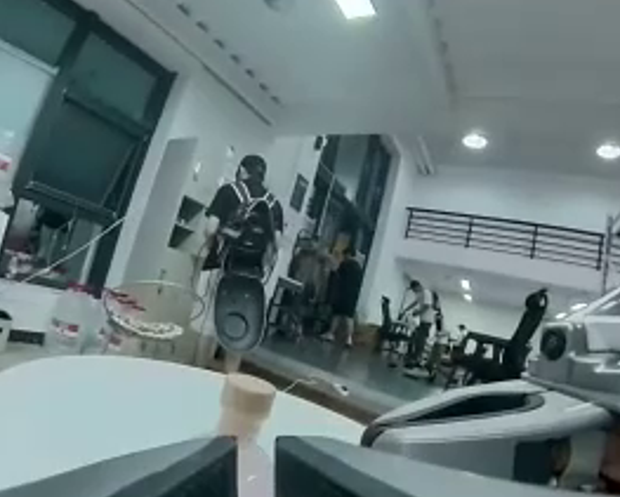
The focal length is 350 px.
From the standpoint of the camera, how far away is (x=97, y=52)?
8.085 feet

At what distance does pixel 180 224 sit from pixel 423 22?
2228mm

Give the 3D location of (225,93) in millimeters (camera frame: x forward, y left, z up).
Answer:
(3354, 821, 1581)

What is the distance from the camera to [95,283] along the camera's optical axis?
266.7cm

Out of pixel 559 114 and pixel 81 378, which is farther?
pixel 559 114

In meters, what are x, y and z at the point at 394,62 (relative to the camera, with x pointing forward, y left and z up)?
(2.813, -0.736, 1.556)

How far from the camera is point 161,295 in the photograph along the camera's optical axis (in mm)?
2506

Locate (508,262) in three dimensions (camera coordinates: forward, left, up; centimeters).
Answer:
(761.2, -444.5, -28.3)

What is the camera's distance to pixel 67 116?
7.605 feet

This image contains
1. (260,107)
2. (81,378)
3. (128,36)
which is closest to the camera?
(81,378)

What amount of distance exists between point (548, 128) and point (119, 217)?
12.472 feet

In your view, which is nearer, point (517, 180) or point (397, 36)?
point (397, 36)

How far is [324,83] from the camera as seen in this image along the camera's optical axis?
3345 millimetres

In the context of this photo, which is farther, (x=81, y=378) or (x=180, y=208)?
(x=180, y=208)

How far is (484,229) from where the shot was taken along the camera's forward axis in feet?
26.023

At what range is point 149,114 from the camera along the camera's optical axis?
2956 millimetres

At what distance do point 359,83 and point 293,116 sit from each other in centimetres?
92.9

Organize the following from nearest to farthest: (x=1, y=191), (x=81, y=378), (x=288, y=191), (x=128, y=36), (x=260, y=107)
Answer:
(x=81, y=378) → (x=1, y=191) → (x=128, y=36) → (x=260, y=107) → (x=288, y=191)

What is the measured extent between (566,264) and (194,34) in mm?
8237

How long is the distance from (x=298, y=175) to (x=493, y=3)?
309.1 cm

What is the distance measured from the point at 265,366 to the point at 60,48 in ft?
10.617

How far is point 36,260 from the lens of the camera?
228.4 centimetres

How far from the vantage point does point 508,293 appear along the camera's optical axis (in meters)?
7.658
